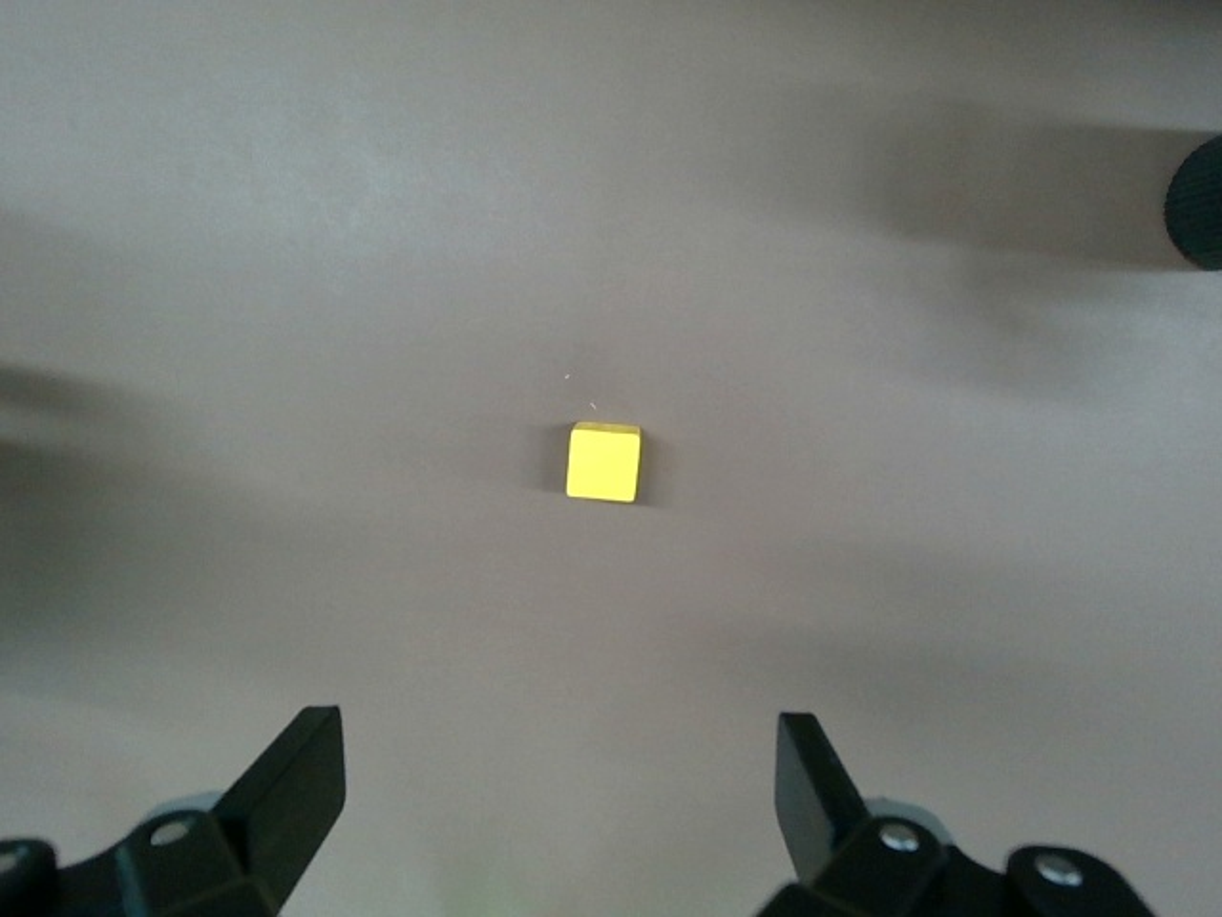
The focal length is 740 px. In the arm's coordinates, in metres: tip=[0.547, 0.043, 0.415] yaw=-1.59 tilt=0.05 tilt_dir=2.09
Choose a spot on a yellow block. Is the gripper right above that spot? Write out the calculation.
Yellow block: pixel (604, 449)
Where the gripper would land: (619, 470)
Error right in the image ≈ -0.010 m
Error up in the image ≈ 0.016 m
Image right, in the arm's axes = (cos(yaw), sin(yaw)) = (cos(-1.59), sin(-1.59)) = (-0.019, -1.000)
Image up, in the arm's axes = (-sin(yaw), cos(yaw)) = (1.000, -0.019)
Move = error right * image right + error up * image up = -0.010 * (-0.019, -1.000) + 0.016 * (1.000, -0.019) = (0.016, 0.010) m
New position = tip + move = (0.547, 0.043) + (0.016, 0.010) = (0.563, 0.053) m
Distance to move = sqrt(0.016^2 + 0.010^2) = 0.019 m
Lined up (within 0.02 m)? 0.019 < 0.02, so yes
